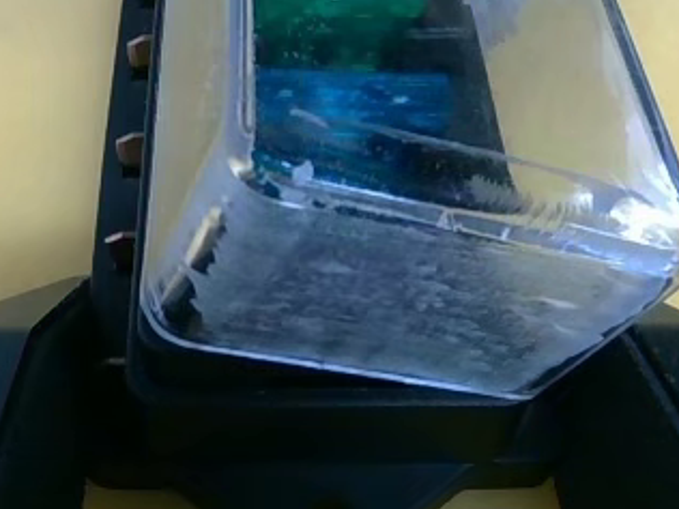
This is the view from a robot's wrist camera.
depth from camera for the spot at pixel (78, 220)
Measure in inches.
4in
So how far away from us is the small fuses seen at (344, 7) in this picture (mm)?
85mm
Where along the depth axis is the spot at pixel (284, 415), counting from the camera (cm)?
8cm
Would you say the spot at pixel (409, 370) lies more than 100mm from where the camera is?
No
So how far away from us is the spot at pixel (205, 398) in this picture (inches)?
3in
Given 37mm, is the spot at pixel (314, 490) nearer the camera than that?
No
